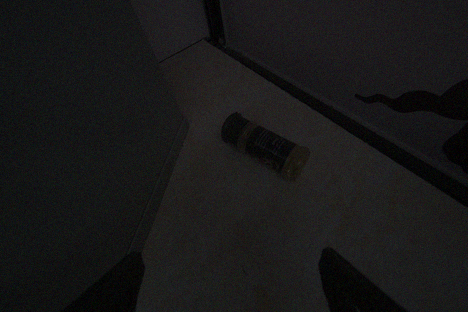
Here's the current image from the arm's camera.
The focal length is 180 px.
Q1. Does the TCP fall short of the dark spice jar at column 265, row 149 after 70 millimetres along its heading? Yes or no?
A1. yes

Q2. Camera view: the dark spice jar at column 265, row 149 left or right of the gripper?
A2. right

